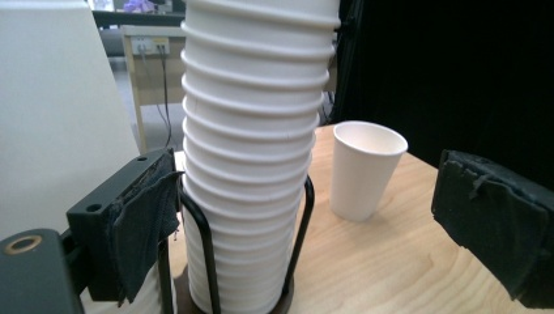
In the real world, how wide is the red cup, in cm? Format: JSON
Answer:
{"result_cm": null}
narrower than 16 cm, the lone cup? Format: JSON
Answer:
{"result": true}
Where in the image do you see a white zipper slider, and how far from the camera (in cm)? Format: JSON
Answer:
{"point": null, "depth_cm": null}
